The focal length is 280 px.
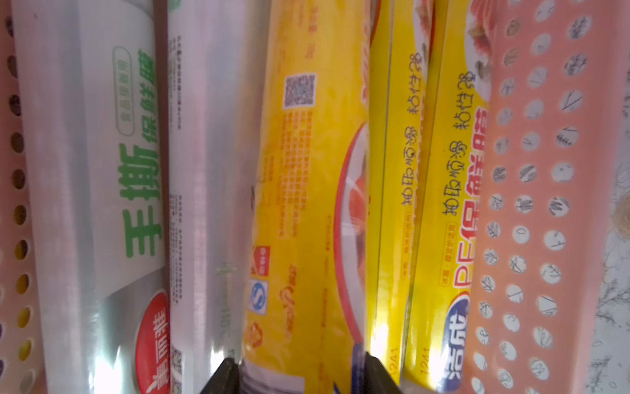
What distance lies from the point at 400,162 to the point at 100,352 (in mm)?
154

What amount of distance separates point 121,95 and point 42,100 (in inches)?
0.99

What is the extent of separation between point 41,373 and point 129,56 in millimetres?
142

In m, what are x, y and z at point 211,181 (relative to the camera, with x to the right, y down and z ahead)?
(-0.043, -0.006, 0.115)

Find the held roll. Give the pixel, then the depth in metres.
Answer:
[302, 208], 0.083 metres

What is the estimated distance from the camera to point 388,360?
15.2cm

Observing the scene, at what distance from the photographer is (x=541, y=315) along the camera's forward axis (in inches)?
5.46

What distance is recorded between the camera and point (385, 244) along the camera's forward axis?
0.480 feet

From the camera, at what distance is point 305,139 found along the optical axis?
87 millimetres

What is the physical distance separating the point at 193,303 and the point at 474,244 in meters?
0.152

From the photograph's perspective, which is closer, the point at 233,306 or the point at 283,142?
the point at 283,142

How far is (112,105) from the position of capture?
0.341ft

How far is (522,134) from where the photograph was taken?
149 mm

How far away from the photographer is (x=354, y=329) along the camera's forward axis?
0.082 m

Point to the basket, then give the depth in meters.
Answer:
(528, 208), 0.146 meters

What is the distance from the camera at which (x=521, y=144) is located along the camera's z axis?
15.0 cm

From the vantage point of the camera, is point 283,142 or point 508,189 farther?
point 508,189

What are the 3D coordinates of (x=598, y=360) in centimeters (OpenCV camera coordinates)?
(23.8, 12.9, 24.0)

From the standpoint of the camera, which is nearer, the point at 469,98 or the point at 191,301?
the point at 191,301
